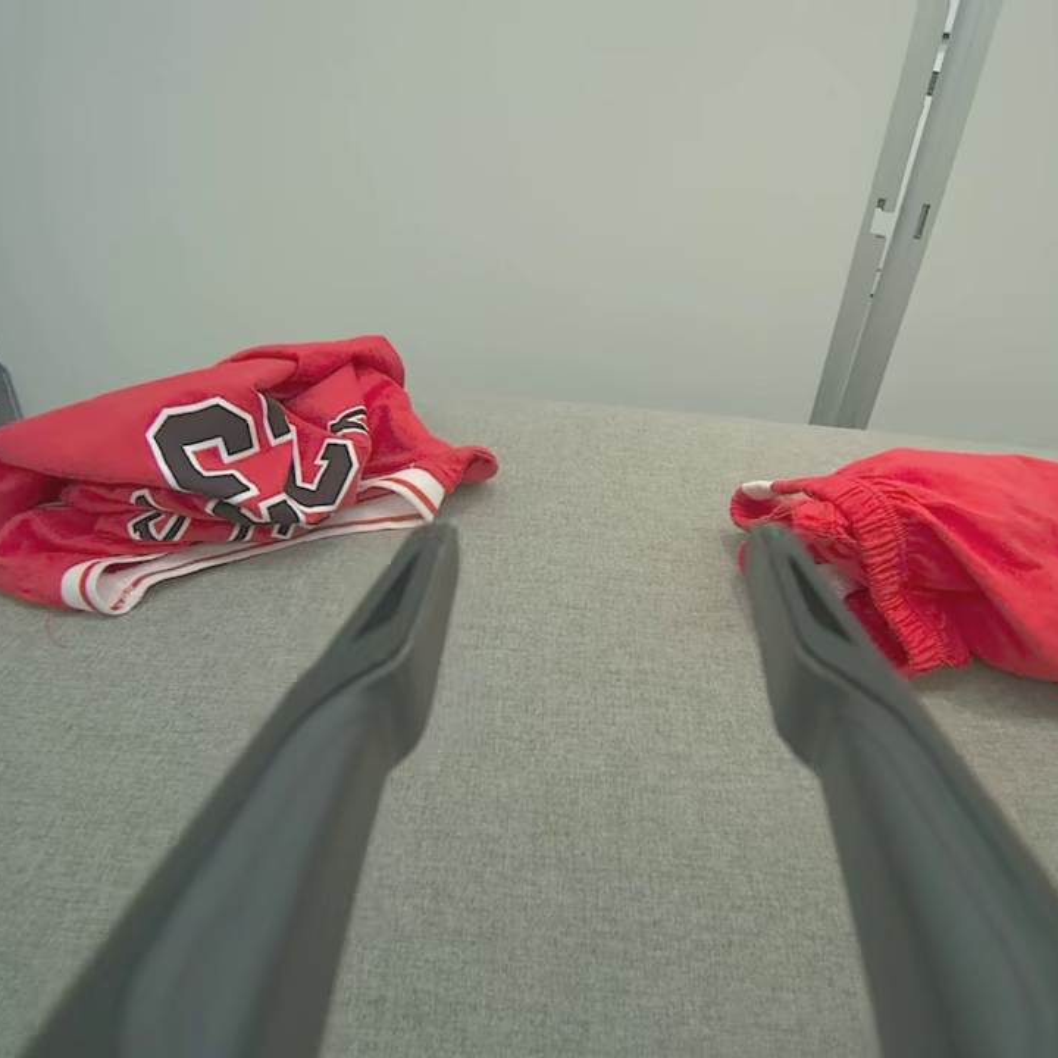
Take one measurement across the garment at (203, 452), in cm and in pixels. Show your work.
True size: about 8.6 cm
Edge pixels: (181, 376), (236, 560)
Apparent size = sqrt((236 - 181)^2 + (560 - 376)^2) = 192 px
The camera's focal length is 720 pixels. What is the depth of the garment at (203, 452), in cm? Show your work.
Depth = focal length * true size / apparent size = 720 * 8.6 / 192 = 32.2 cm
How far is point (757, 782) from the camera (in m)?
0.255
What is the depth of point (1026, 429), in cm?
86.1
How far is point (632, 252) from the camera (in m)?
0.775
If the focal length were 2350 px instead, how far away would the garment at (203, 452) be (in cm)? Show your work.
Depth = focal length * true size / apparent size = 2350 * 8.6 / 192 = 105.3 cm
